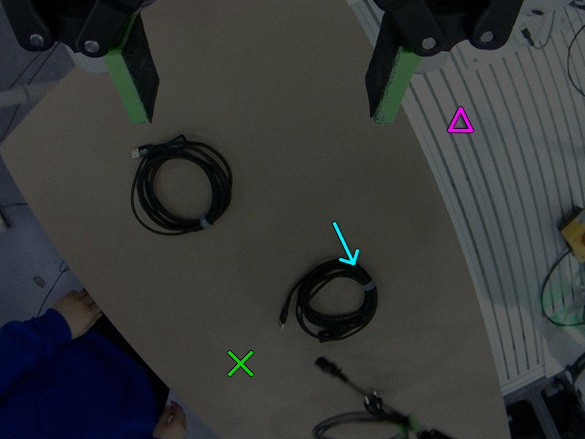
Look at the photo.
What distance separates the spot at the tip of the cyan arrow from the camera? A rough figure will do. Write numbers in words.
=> Fifty-three centimetres
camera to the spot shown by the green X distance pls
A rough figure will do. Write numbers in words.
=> Sixty-four centimetres
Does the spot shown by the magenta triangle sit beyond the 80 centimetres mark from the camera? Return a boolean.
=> False
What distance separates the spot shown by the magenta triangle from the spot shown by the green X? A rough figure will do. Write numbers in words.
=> Fifty-seven centimetres
